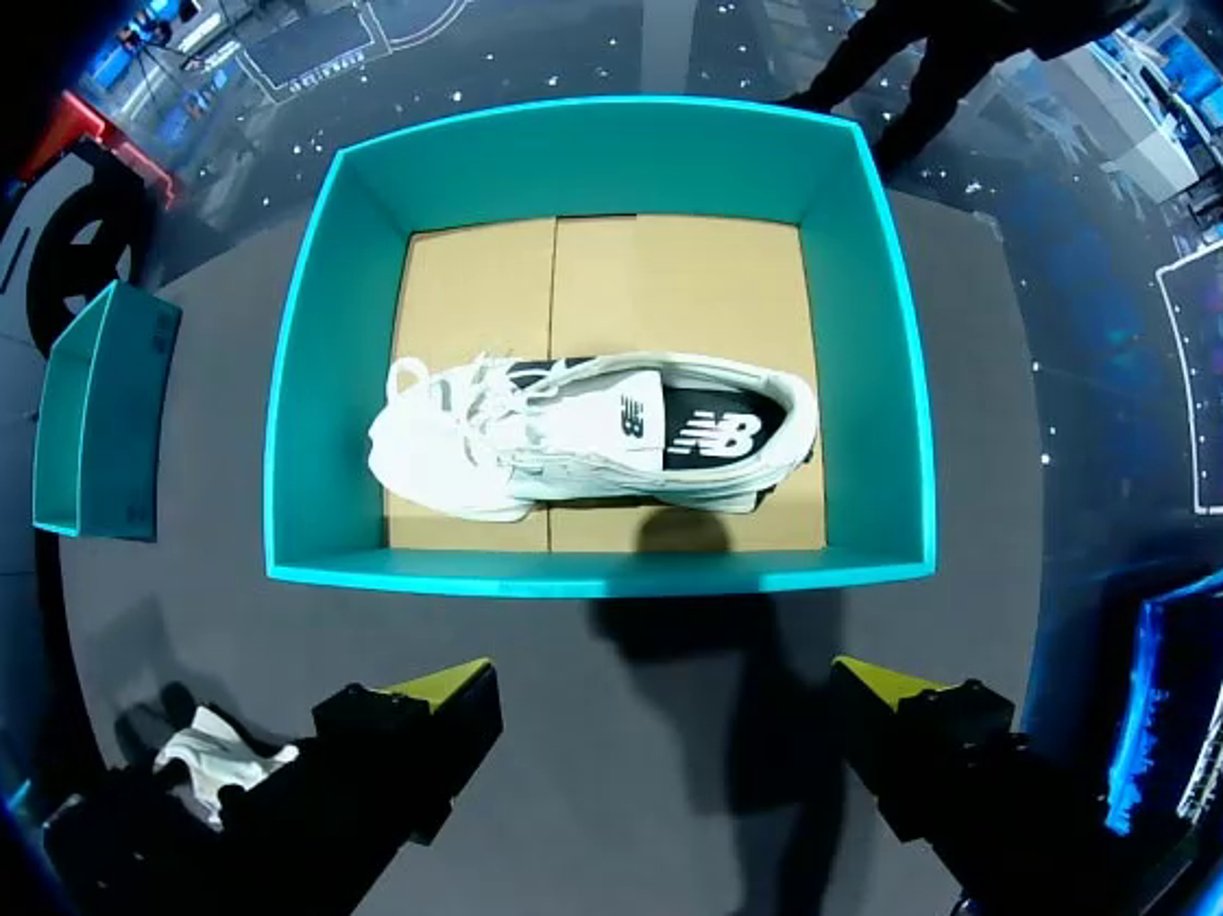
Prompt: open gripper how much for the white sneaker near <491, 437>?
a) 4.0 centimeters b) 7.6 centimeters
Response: b)

